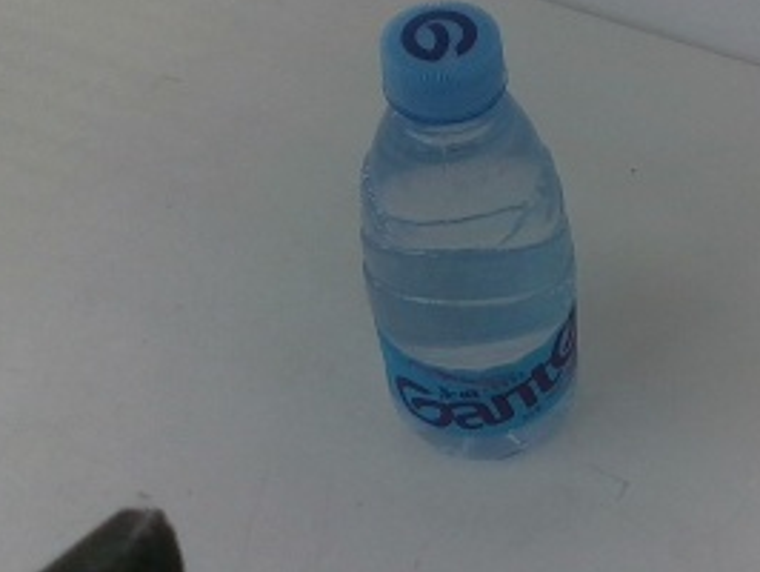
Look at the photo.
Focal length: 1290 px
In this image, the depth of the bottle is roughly 36 cm.
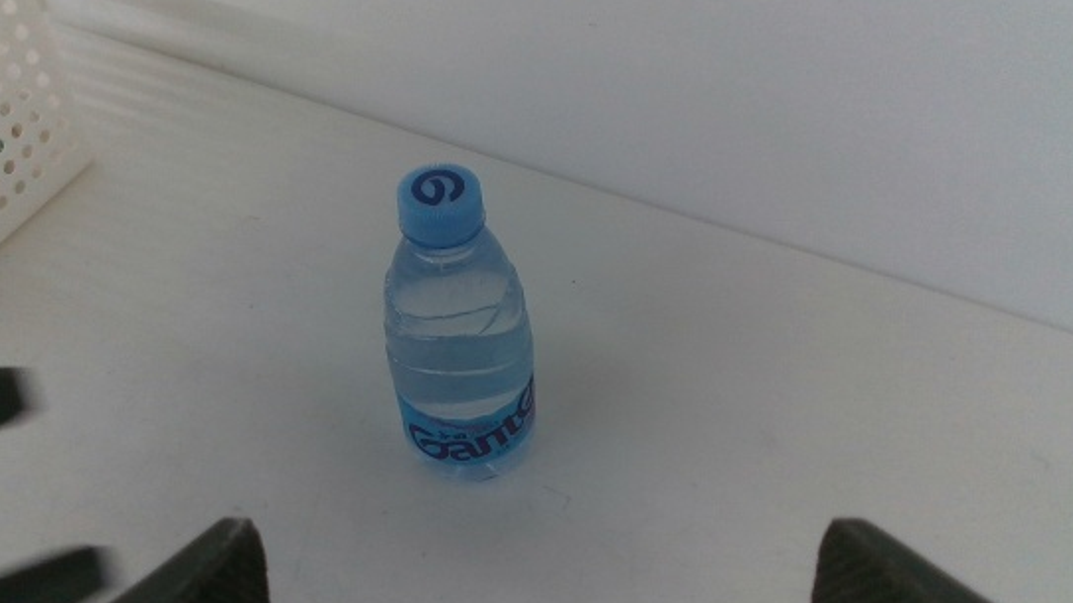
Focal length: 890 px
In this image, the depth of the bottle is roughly 36 cm.
